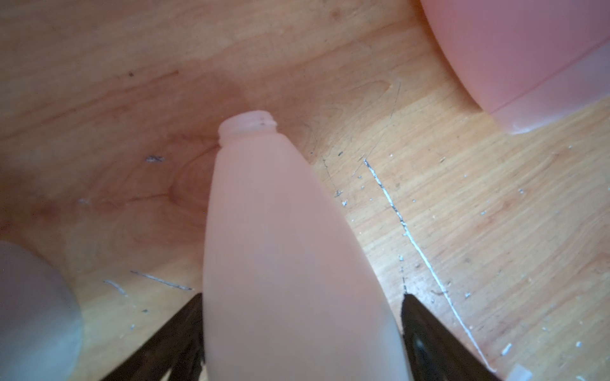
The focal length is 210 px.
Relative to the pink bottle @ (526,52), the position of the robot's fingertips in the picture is lower.
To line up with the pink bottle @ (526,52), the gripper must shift right.
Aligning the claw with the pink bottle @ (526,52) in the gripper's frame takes 9.8 centimeters to the right and 9.4 centimeters up.
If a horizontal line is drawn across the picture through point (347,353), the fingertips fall above it.
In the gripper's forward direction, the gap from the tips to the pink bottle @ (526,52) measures 4.8 centimeters.
